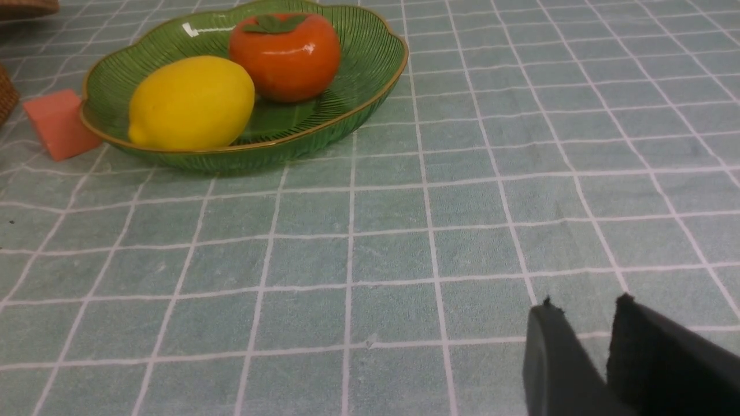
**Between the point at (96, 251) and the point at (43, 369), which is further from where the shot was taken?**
point at (96, 251)

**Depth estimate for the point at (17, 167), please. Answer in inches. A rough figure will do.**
15

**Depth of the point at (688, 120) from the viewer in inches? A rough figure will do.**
15

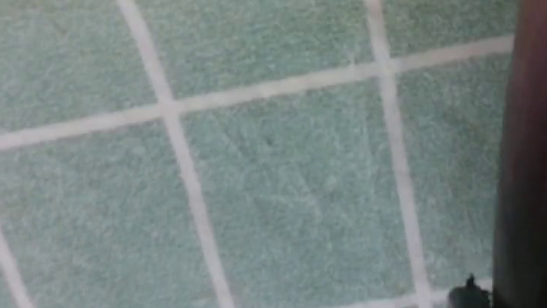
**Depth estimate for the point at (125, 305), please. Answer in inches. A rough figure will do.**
6

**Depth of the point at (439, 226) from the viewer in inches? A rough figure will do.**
5

